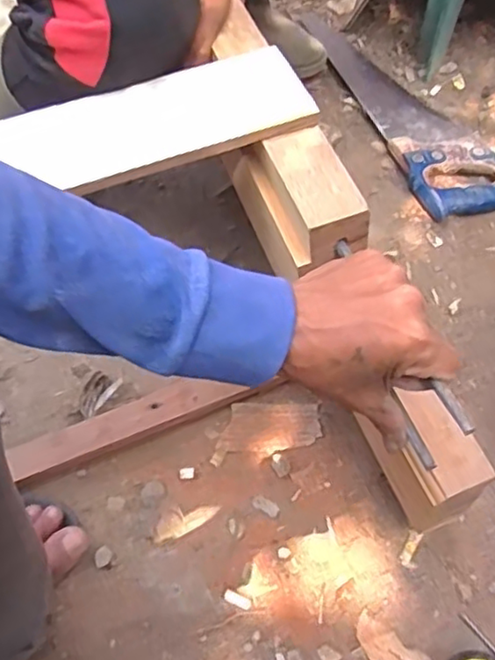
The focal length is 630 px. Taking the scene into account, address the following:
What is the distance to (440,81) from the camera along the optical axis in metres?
0.868

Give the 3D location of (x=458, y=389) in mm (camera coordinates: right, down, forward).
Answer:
(225, 63, 669)

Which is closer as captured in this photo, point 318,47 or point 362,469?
point 362,469

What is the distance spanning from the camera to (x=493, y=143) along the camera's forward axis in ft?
2.649

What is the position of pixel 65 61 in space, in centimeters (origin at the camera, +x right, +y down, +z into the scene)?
(-13.3, -19.7, 45.7)

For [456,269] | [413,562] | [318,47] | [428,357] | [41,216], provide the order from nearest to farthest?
[41,216] < [428,357] < [413,562] < [456,269] < [318,47]

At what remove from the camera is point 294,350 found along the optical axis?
384 millimetres

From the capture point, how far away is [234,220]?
795 mm

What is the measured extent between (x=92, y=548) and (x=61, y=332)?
0.346 m

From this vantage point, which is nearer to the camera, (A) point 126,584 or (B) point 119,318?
(B) point 119,318

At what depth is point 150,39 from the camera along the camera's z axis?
0.462 meters

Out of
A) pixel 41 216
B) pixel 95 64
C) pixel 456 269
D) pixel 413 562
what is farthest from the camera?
pixel 456 269

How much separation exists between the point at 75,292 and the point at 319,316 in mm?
143

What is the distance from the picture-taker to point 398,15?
0.925 meters

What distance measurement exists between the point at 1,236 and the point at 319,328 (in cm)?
18.2

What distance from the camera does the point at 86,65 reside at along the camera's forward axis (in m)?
0.456

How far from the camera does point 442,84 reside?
867 millimetres

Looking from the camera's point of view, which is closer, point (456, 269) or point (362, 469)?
point (362, 469)

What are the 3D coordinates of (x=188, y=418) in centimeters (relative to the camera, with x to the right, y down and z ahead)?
(-6.1, 9.1, 67.6)

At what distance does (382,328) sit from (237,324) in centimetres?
8.5

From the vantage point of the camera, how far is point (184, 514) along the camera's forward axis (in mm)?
647

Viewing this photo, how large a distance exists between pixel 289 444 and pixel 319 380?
28.7cm

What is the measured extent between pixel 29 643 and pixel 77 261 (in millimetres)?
333
